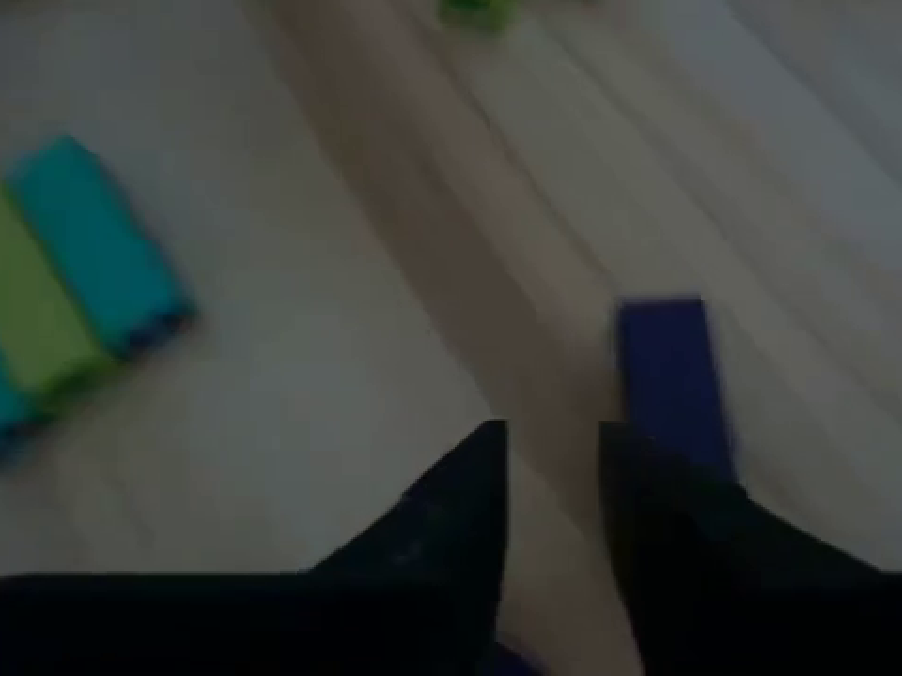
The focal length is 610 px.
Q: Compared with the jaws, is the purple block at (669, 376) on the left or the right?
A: Right
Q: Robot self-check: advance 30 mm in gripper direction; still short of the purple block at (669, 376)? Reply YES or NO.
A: YES
